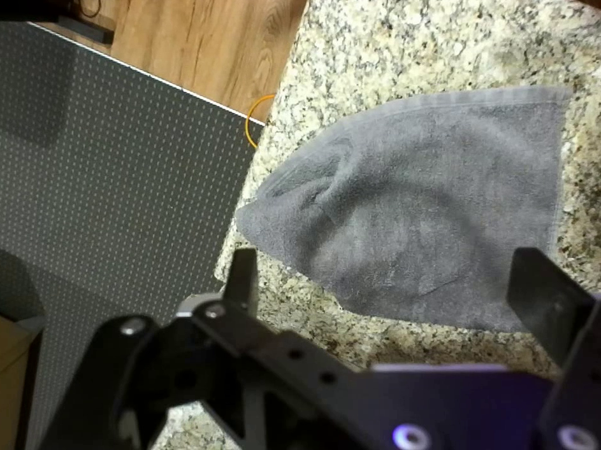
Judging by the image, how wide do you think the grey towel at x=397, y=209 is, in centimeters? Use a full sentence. Side to side, the width of the grey towel at x=397, y=209 is about 36.7 centimeters.
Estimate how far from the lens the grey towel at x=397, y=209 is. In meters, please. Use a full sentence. Looking through the camera, the grey towel at x=397, y=209 is about 0.565 meters away.
